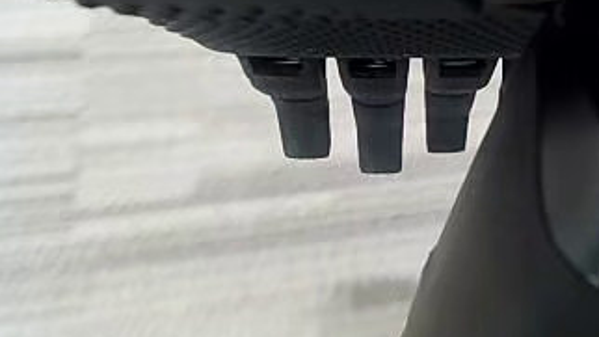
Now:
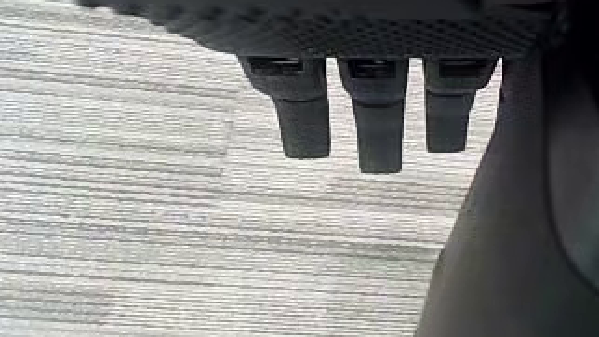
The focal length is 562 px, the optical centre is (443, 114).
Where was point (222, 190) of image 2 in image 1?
[82, 219]
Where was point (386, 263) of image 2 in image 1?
[264, 255]
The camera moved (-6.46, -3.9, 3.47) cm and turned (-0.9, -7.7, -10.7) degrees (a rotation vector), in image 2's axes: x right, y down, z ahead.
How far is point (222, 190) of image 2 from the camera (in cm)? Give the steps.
In image 1: (82, 219)
Lens distortion: small
Corrected for the turn = (82, 219) rotated by (0.9, 7.7, 10.7) degrees = (170, 146)
Disparity in x = 170 − 222 = -52 px
Pixels from centre = 170 − 443 = -273 px
Depth = (focal length × move right − pixels from centre × move ahead) / disparity = (562 × (-6.46) − (-273) × 3.47) / (-52) = (-3630.52 − (-947.31)) / (-52) = -2683.21 / (-52) = 51.6 cm
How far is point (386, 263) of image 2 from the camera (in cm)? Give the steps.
In image 1: (264, 255)
Lens distortion: small
Corrected for the turn = (264, 255) rotated by (0.9, 7.7, 10.7) degrees = (323, 214)
Disparity in x = 323 − 386 = -63 px
Pixels from centre = 323 − 443 = -120 px
Depth = (focal length × move right − pixels from centre × move ahead) / disparity = (562 × (-6.46) − (-120) × 3.47) / (-63) = (-3630.52 − (-416.4)) / (-63) = -3214.12 / (-63) = 51.0 cm
